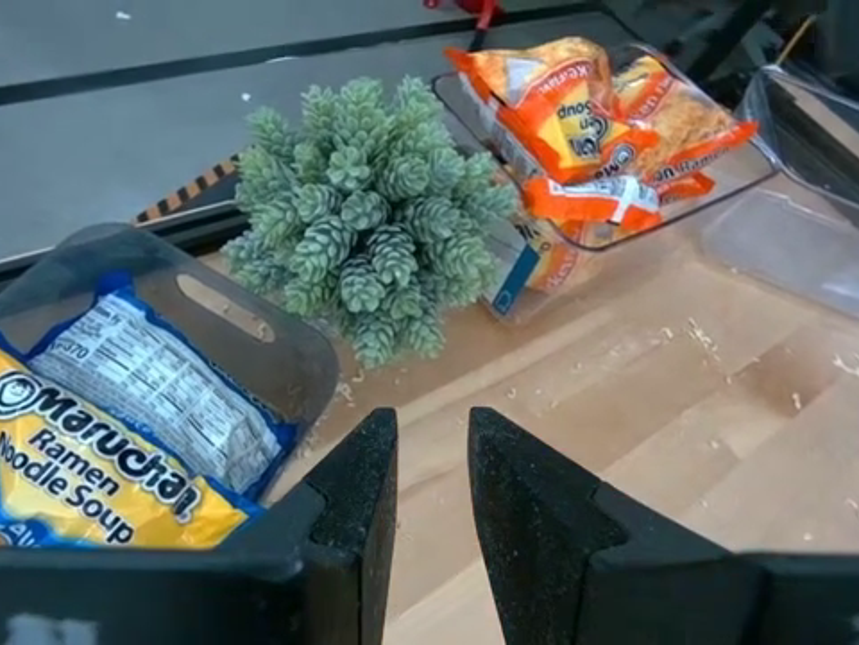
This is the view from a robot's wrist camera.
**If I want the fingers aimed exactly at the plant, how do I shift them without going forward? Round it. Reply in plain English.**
Slide 2 cm left and 2 cm up.

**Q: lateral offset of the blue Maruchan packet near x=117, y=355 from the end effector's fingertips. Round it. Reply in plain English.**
Maybe 13 cm left.

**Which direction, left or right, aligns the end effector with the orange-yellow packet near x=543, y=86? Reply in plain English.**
Right.

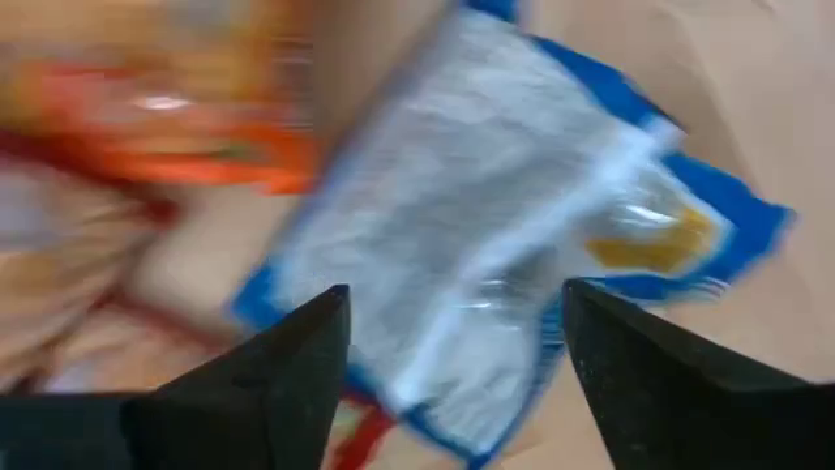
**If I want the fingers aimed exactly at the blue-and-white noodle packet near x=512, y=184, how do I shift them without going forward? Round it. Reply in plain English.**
Slide 2 cm right and 2 cm up.

